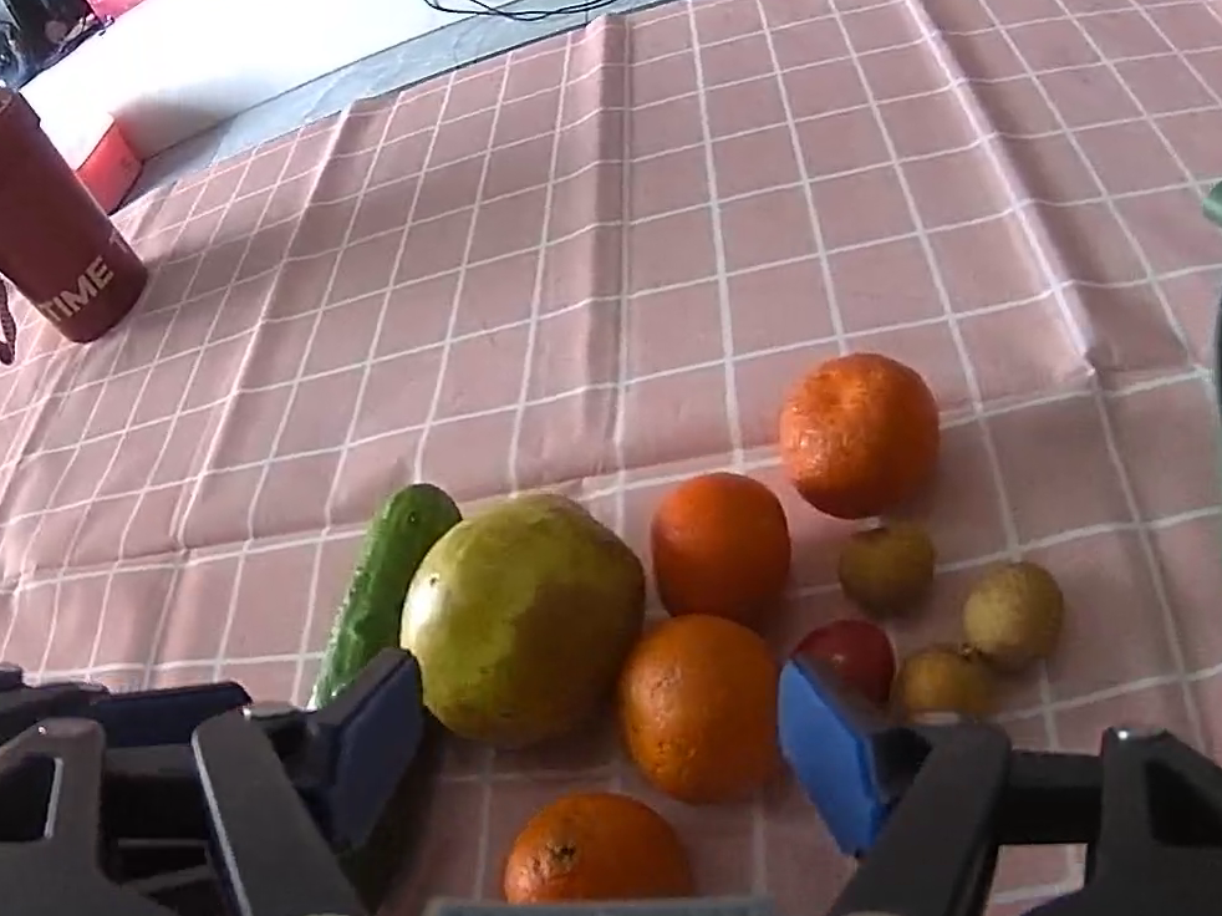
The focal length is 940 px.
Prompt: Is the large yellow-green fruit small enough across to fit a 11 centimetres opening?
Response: yes

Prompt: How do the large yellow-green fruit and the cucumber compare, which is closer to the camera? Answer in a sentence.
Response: In the comparison between the large yellow-green fruit and the cucumber, the closer to the camera is the large yellow-green fruit.

